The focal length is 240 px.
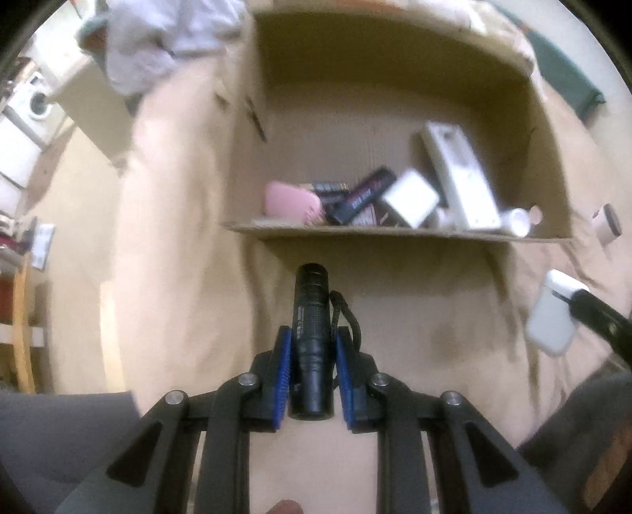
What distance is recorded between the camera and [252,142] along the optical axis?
0.166m

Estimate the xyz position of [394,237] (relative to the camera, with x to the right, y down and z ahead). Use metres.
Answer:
(0.070, -0.027, 0.203)

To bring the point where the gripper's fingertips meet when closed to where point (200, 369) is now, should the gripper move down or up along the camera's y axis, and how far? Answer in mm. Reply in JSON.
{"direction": "down", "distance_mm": 47}

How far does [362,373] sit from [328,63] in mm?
255

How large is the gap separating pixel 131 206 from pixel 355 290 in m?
0.256

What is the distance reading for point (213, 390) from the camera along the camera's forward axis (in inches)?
6.61

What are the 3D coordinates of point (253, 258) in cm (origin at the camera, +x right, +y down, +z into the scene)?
(-4.9, -0.8, 19.6)

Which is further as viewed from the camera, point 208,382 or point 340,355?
point 208,382

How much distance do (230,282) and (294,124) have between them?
0.158m

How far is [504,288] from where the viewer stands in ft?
0.629

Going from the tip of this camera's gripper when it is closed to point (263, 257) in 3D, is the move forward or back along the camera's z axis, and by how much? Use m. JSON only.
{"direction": "forward", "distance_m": 0.066}

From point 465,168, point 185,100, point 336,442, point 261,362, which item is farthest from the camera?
point 185,100

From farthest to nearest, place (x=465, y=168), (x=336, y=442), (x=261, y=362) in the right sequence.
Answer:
(x=465, y=168)
(x=336, y=442)
(x=261, y=362)

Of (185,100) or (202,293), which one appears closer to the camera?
(202,293)

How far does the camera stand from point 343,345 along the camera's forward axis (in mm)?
106

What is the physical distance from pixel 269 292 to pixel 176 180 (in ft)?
0.530

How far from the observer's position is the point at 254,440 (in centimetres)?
15.8

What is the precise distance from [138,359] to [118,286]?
0.079 meters

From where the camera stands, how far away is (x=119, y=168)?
0.233m

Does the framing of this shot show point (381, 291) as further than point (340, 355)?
Yes

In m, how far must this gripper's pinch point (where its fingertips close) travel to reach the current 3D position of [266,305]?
0.068

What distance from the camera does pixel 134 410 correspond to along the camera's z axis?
0.514 feet

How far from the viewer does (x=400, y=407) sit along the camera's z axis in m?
0.064

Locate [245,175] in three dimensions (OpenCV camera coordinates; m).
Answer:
(-0.045, -0.061, 0.148)

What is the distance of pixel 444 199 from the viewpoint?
0.649 ft

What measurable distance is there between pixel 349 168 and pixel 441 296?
0.140 meters

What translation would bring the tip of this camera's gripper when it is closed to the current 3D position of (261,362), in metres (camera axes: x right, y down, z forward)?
(-0.021, 0.005, -0.035)
